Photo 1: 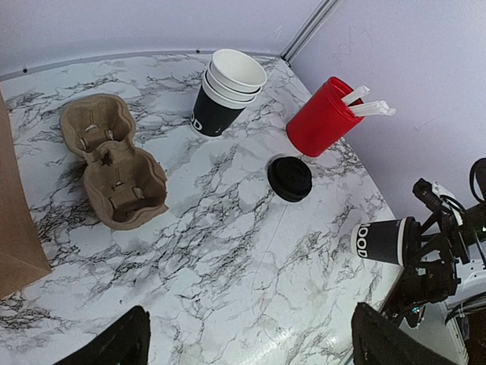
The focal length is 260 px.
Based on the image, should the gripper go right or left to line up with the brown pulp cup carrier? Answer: Left
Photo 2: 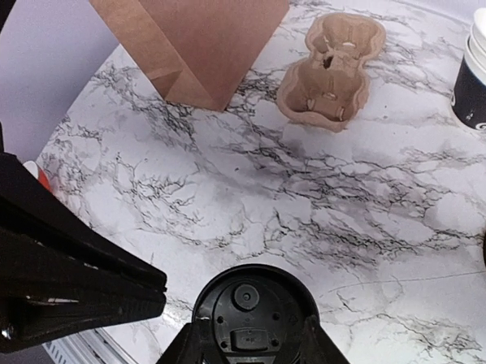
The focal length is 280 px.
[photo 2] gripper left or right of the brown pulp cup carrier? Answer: Left
